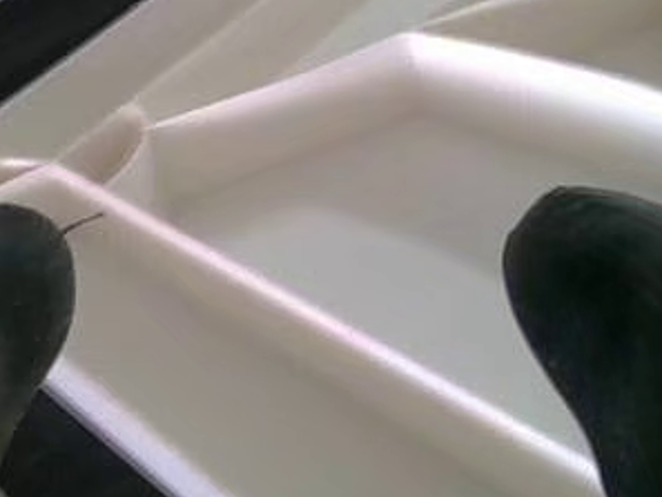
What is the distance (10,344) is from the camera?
0.08 m

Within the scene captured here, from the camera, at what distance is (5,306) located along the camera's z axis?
8.0cm

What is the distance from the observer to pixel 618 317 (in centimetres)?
8.3

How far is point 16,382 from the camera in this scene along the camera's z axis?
8.4 cm
